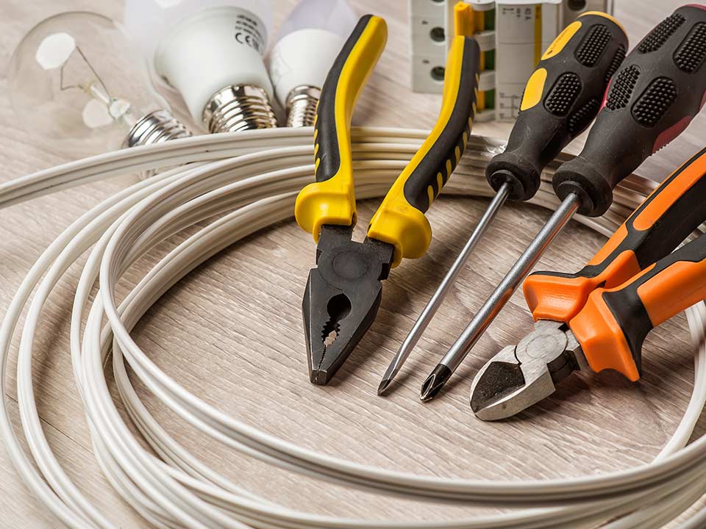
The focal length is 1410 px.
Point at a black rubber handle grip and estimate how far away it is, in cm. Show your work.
Position in the image: (432, 159)
Edges: (394, 265), (476, 42)
Size in the image = √((476 − 394)² + (265 − 42)²) = 238 px
Real size ≈ 9.0 cm
Distance from the camera = focal length × real size / size in the image = 1410 × 9.0 / 238 = 53.3 cm
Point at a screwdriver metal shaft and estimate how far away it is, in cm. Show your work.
Position in the image: (443, 289)
Edges: (377, 393), (508, 184)
Size in the image = √((508 − 377)² + (393 − 184)²) = 247 px
Real size ≈ 8.9 cm
Distance from the camera = focal length × real size / size in the image = 1410 × 8.9 / 247 = 50.8 cm
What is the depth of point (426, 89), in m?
0.651
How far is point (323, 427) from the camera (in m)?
0.495
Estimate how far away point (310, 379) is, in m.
0.504
